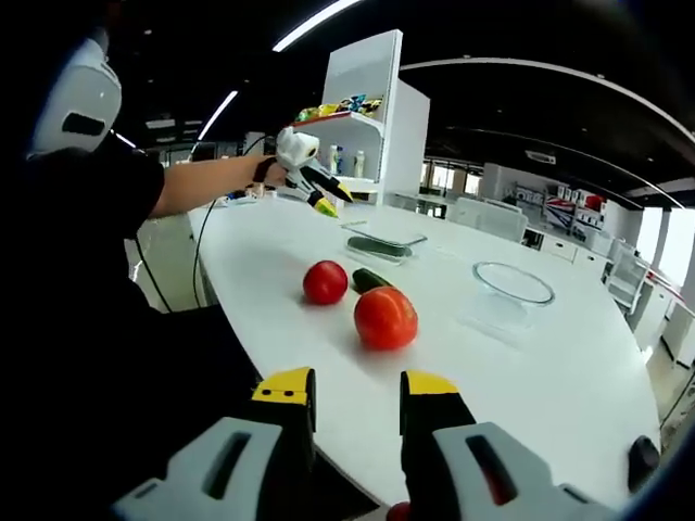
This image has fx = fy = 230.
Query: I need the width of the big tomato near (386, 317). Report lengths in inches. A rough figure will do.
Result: 3 inches.
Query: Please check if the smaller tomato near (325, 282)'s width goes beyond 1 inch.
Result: Yes.
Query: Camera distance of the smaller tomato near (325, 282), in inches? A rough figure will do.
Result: 13 inches.
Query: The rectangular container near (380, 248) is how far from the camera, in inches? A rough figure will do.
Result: 21 inches.
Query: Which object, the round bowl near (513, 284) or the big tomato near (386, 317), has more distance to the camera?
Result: The round bowl.
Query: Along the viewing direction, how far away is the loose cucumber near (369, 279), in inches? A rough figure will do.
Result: 15 inches.
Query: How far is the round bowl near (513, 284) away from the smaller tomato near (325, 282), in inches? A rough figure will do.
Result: 15 inches.
